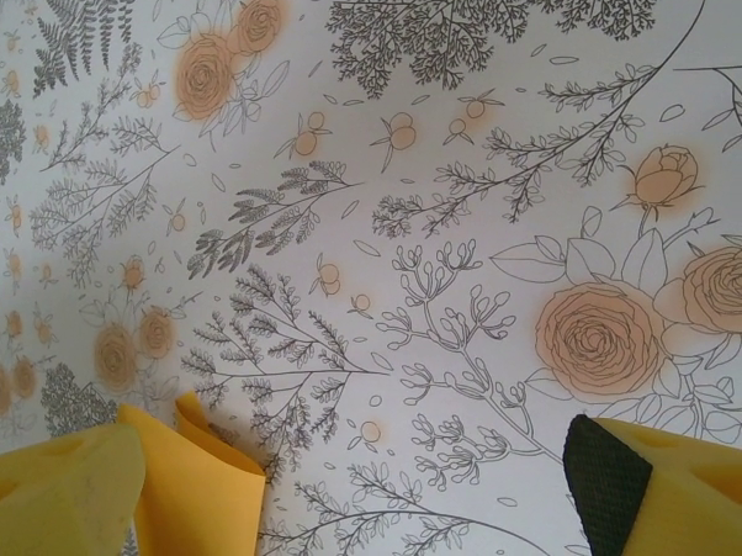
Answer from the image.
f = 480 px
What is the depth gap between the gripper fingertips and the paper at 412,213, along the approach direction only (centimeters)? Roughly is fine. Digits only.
11
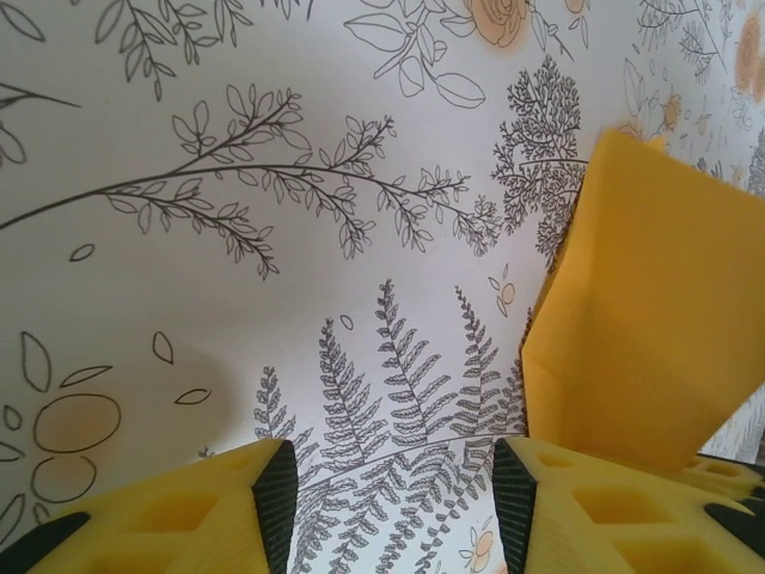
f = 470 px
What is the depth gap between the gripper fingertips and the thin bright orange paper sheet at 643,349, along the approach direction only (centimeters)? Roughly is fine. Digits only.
8
